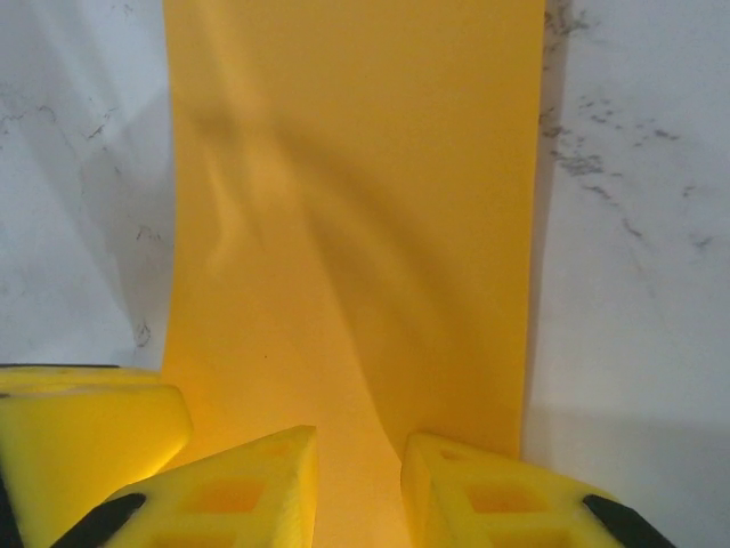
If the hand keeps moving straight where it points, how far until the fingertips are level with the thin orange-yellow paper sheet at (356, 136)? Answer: 19 mm more.
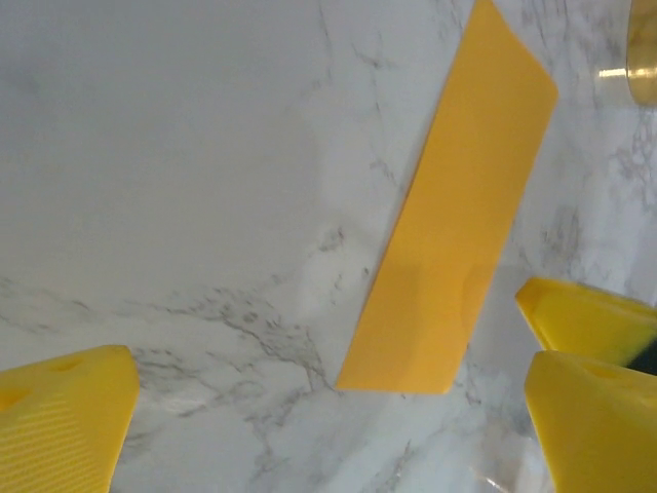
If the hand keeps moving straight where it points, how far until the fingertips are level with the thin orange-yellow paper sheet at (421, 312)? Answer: 103 mm more.
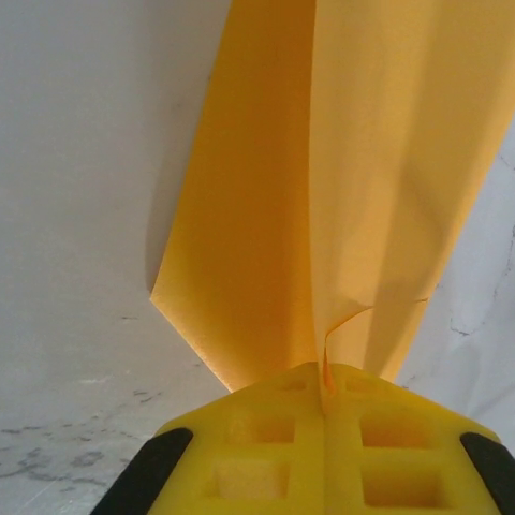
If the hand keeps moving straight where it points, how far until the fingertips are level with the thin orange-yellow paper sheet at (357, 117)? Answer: 29 mm more.
